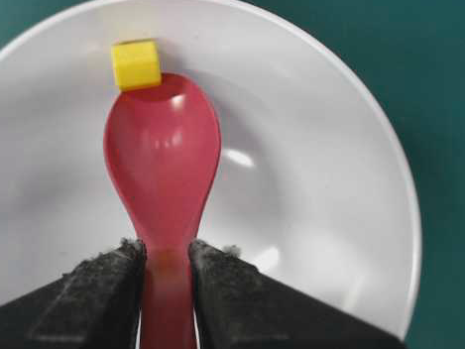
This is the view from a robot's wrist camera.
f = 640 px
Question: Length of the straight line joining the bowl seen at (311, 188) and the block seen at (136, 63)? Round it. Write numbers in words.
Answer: three inches

